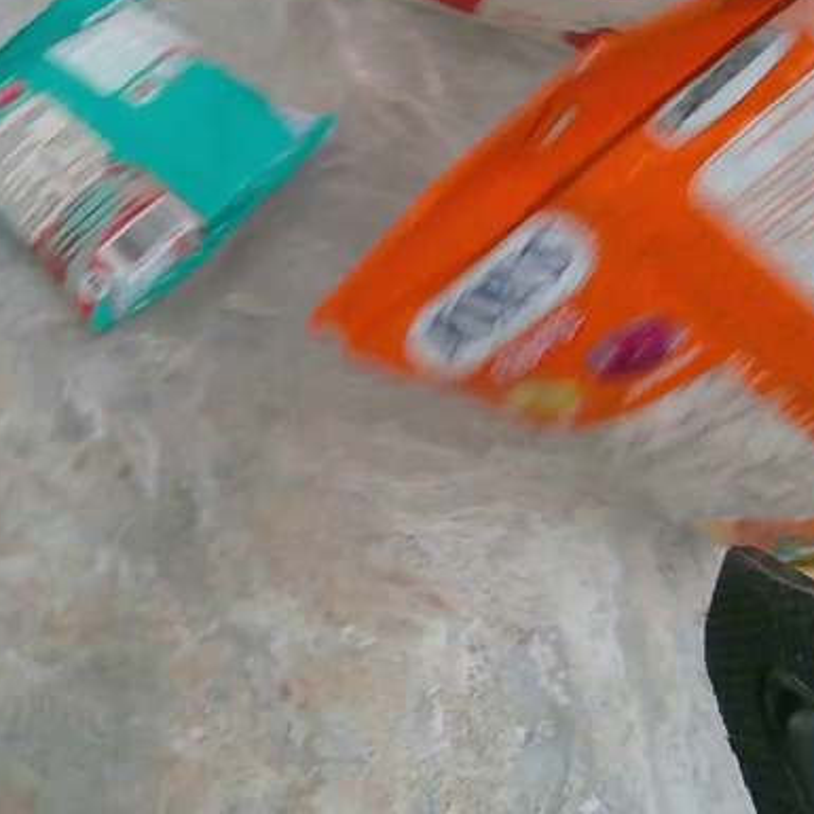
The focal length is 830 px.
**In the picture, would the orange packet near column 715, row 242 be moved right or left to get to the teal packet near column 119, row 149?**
left

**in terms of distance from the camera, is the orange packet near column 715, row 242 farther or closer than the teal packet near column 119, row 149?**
closer

